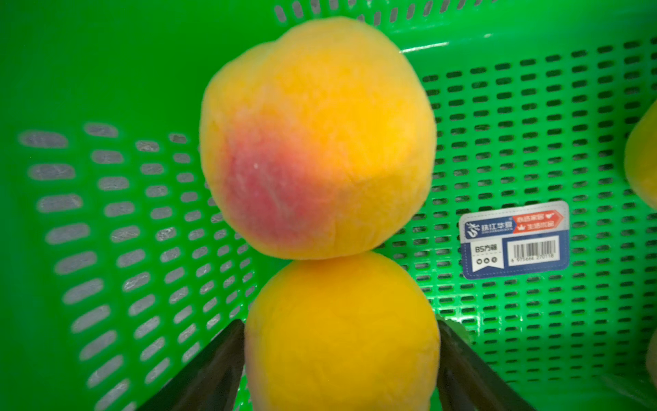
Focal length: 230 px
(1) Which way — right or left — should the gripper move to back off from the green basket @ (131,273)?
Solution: Right.
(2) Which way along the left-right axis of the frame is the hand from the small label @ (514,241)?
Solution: Left.
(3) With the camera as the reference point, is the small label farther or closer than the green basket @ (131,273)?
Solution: Farther.
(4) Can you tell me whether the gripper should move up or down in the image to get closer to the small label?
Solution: Up.
